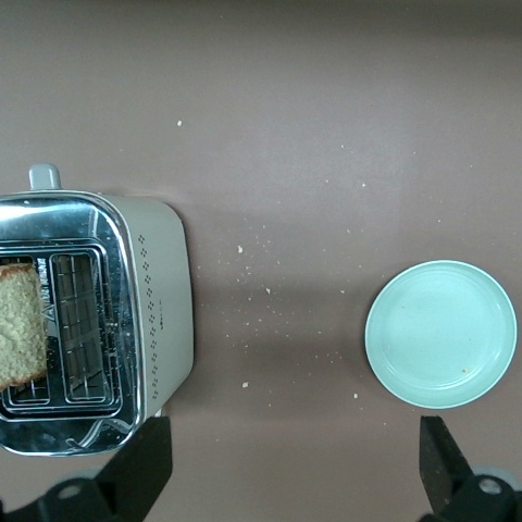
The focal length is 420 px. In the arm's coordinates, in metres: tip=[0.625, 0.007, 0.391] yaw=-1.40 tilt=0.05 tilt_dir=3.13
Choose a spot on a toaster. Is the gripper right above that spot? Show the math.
Toaster: at (108, 255)
Going straight down, the gripper lands at: (318, 270)
Offset right in the picture: about -0.182 m
Offset up in the picture: about 0.047 m
Picture right, in the arm's axes = (cos(yaw), sin(yaw)) = (cos(-1.40), sin(-1.40)) = (0.170, -0.985)
Picture up, in the arm's axes = (-sin(yaw), cos(yaw)) = (0.985, 0.170)
Move = offset right * picture right + offset up * picture up = -0.182 * (0.170, -0.985) + 0.047 * (0.985, 0.170) = (0.015, 0.187) m
Target = tip + move = (0.625, 0.007) + (0.015, 0.187) = (0.640, 0.194) m
Distance to move = sqrt(0.015^2 + 0.187^2) = 0.188 m
Lined up (within 0.02 m)? 0.188 >= 0.02, so no
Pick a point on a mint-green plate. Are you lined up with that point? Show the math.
Mint-green plate: at (442, 328)
Going straight down, the gripper lands at: (318, 270)
Offset right in the picture: about 0.164 m
Offset up in the picture: about -0.081 m
Picture right, in the arm's axes = (cos(yaw), sin(yaw)) = (cos(-1.40), sin(-1.40)) = (0.170, -0.985)
Picture up, in the arm's axes = (-sin(yaw), cos(yaw)) = (0.985, 0.170)
Move = offset right * picture right + offset up * picture up = 0.164 * (0.170, -0.985) + (-0.081) * (0.985, 0.170) = (-0.052, -0.175) m
Target = tip + move = (0.625, 0.007) + (-0.052, -0.175) = (0.573, -0.168) m
Distance to move = sqrt((-0.052)^2 + (-0.175)^2) = 0.183 m
Lined up (within 0.02 m)? 0.183 >= 0.02, so no
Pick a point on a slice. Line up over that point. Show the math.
Slice: at (9, 337)
Going straight down, the gripper lands at: (318, 270)
Offset right in the picture: about -0.267 m
Offset up in the picture: about -0.023 m
Picture right, in the arm's axes = (cos(yaw), sin(yaw)) = (cos(-1.40), sin(-1.40)) = (0.170, -0.985)
Picture up, in the arm's axes = (-sin(yaw), cos(yaw)) = (0.985, 0.170)
Move = offset right * picture right + offset up * picture up = -0.267 * (0.170, -0.985) + (-0.023) * (0.985, 0.170) = (-0.068, 0.259) m
Target = tip + move = (0.625, 0.007) + (-0.068, 0.259) = (0.557, 0.266) m
Distance to move = sqrt((-0.068)^2 + 0.259^2) = 0.268 m
Lined up already (within 0.02 m)? 0.268 >= 0.02, so no
